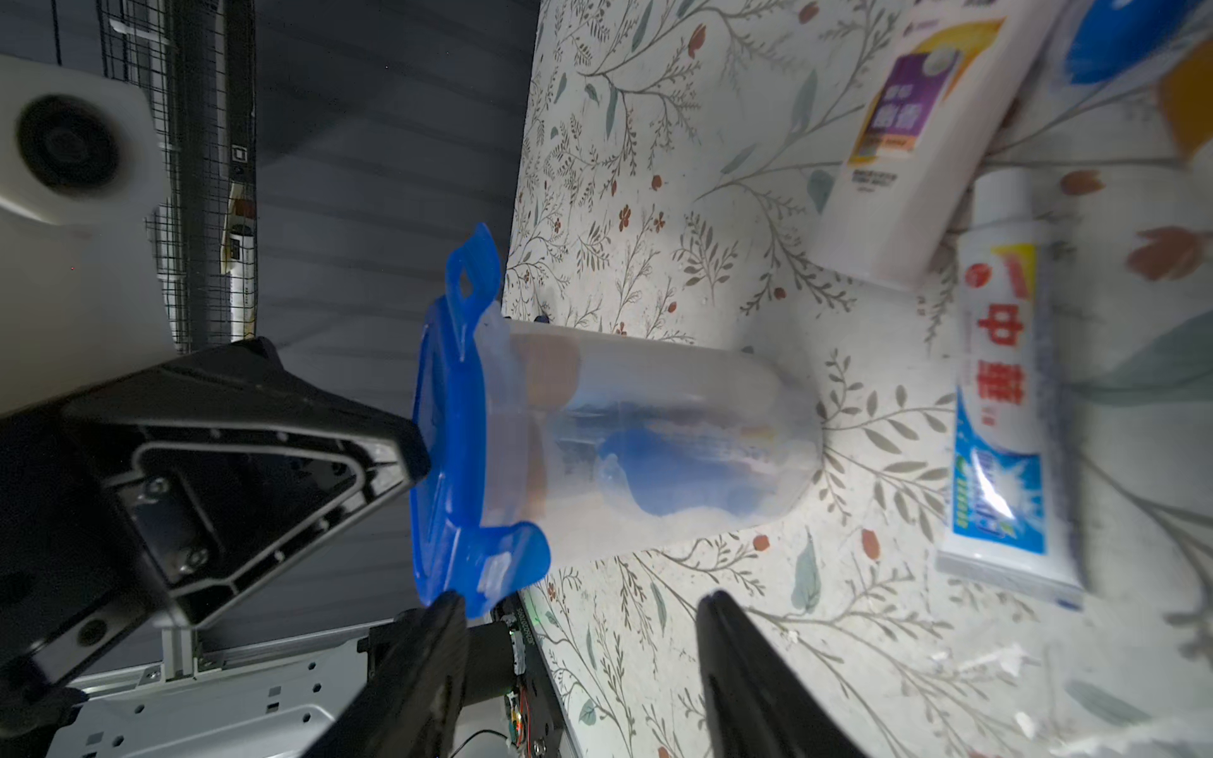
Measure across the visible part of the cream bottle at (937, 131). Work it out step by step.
Actual span ≈ 3.4 cm
Edge pixels: (873, 98), (981, 153)
Apparent span = sqrt((981 - 873)^2 + (153 - 98)^2) = 121 px
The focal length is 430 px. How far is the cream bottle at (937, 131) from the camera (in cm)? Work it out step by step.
Distance from the camera = focal length * actual span / apparent span = 430 * 3.4 / 121 = 12.1 cm
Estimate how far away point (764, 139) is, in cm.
20.5
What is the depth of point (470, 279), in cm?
10.5
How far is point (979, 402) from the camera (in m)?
0.115
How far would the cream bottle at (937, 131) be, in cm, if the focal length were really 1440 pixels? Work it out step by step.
Distance from the camera = focal length * actual span / apparent span = 1440 * 3.4 / 121 = 40.5 cm
